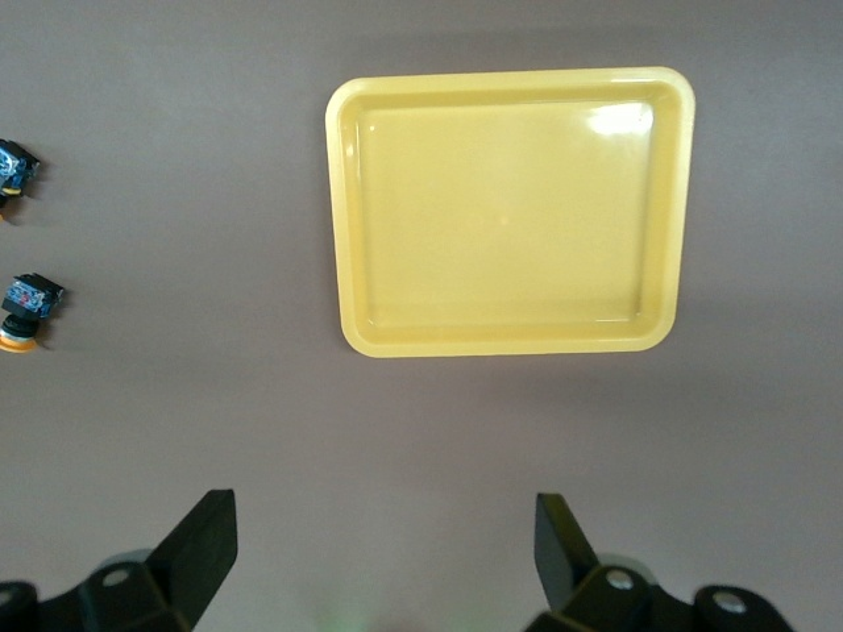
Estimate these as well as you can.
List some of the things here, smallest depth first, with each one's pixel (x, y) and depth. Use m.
- small blue black toy: [17, 166], 0.482 m
- yellow plastic tray: [527, 212], 0.506 m
- small blue black toy: [30, 299], 0.515 m

